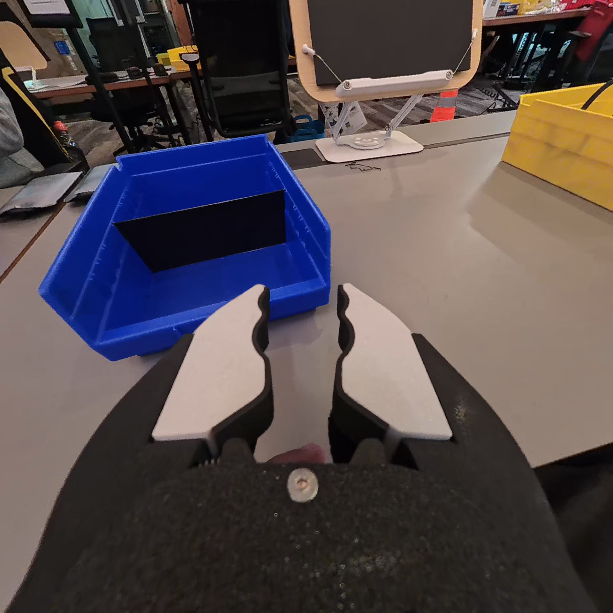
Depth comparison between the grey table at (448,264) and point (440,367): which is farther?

the grey table at (448,264)

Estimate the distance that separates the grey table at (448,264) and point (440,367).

about 28.7 cm

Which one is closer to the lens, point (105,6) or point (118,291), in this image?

point (118,291)

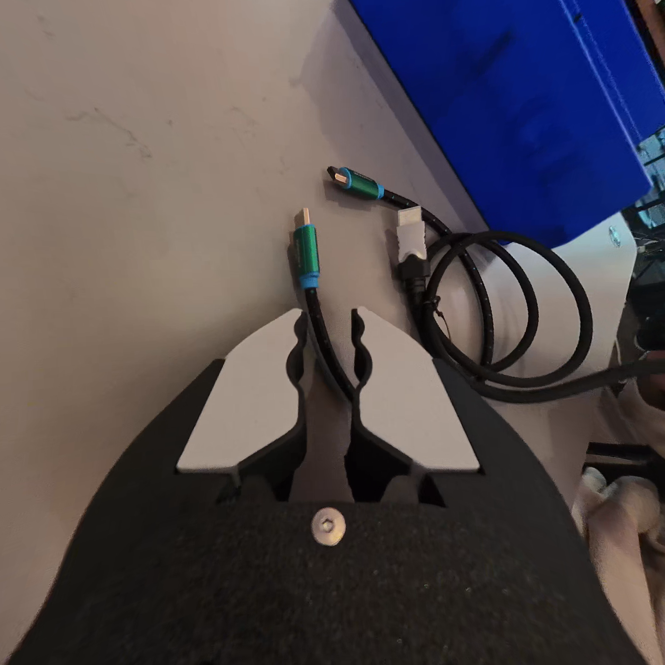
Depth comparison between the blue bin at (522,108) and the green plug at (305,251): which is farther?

the blue bin

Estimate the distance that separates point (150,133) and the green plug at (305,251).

about 9.6 cm

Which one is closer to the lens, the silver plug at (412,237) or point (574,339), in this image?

the silver plug at (412,237)

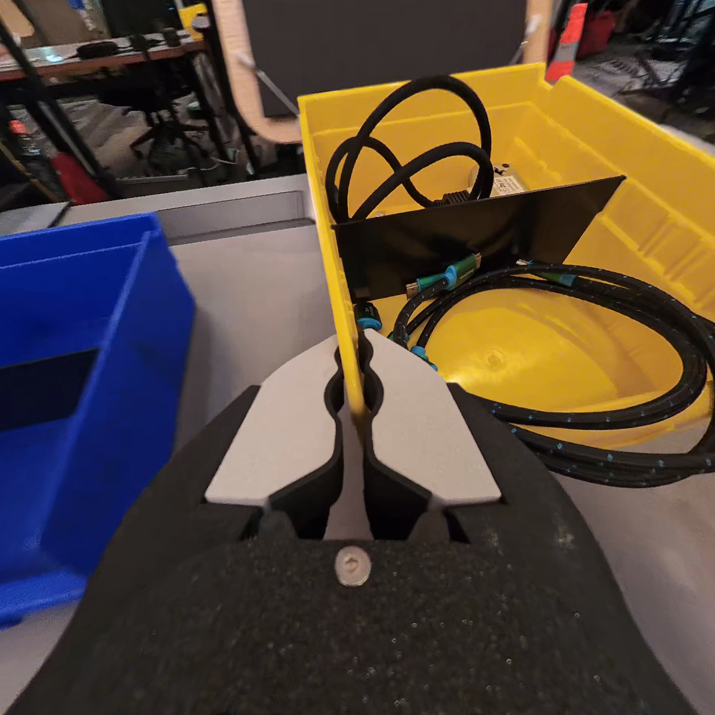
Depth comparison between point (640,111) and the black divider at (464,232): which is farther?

point (640,111)

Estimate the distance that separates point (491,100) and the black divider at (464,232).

about 15.3 cm

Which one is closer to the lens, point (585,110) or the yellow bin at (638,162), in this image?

the yellow bin at (638,162)

